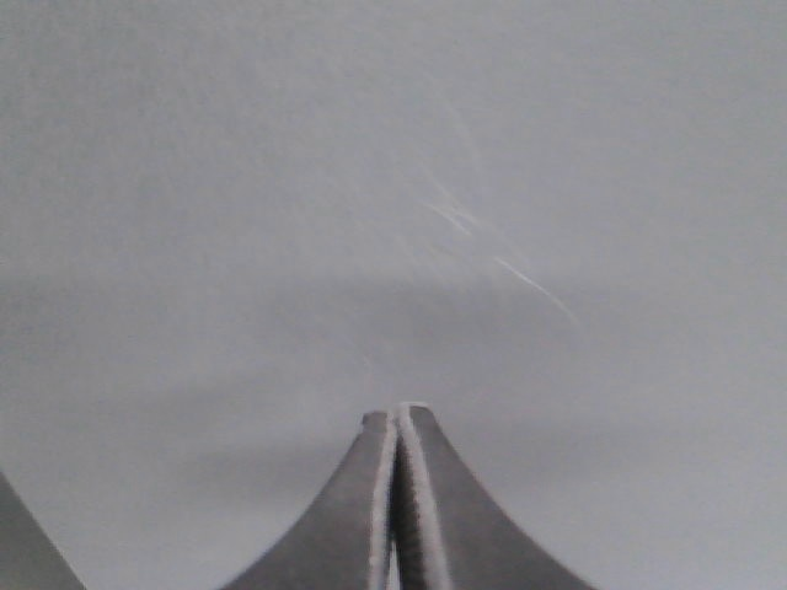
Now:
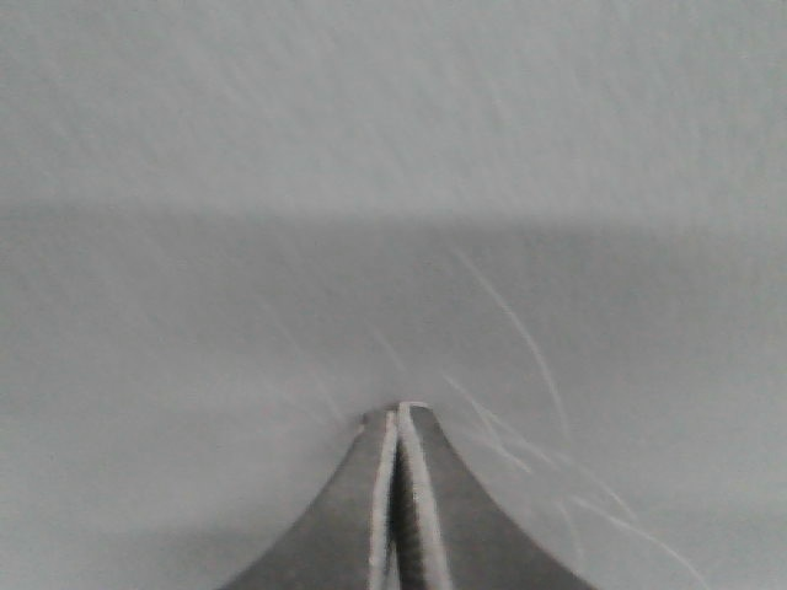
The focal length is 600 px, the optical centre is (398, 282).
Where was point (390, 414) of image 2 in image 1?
moved
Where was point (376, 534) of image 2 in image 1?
on the gripper
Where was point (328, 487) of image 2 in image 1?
on the gripper
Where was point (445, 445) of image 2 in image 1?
on the gripper
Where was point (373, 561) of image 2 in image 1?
on the gripper
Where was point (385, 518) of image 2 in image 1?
on the gripper
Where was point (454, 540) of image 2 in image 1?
on the gripper
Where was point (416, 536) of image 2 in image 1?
on the gripper
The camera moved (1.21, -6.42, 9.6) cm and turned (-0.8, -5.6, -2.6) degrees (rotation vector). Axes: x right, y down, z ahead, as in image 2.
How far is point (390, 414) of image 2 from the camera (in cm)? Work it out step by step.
In image 1: it moved, so can't triangulate
Estimated depth ≈ 10.9 cm
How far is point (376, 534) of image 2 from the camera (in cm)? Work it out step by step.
In image 1: it moves with the camera, so can't triangulate
Estimated depth ≈ 7.3 cm
